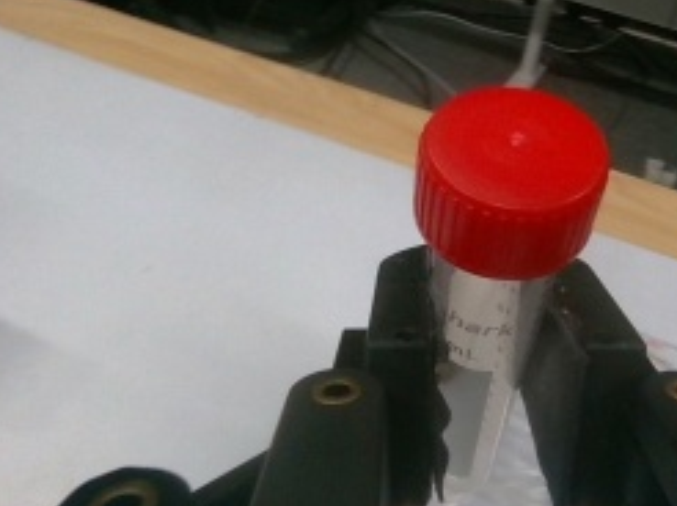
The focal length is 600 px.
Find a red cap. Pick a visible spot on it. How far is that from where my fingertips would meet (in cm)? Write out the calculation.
Where the fingertips would meet: at (467, 300), depth ≈ 11.2 cm
Red cap: at (513, 152), depth ≈ 6.5 cm
Ahead = object depth − fingertip depth = 6.5 − 11.2 = -4.7 cm
Right of the fingertips ≈ 0.1 cm
Down from the fingertips ≈ -1.9 cm
Distance = √(ahead² + right² + down²) = √((-4.7)² + 0.1² + (-1.9)²) = 5.1 cm
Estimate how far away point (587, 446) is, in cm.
7.7
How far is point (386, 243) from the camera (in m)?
0.332
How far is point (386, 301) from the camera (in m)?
0.085
